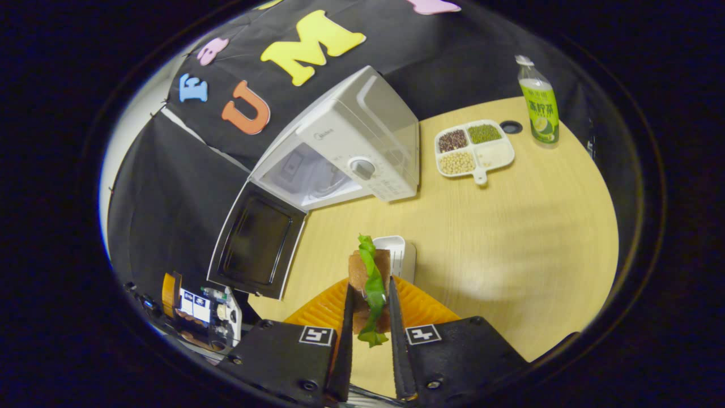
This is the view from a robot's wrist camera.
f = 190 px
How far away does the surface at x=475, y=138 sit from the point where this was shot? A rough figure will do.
~29 cm

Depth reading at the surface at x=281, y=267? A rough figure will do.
~52 cm

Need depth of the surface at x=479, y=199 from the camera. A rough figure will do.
~25 cm

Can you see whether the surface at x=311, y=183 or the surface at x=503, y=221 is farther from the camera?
the surface at x=311, y=183

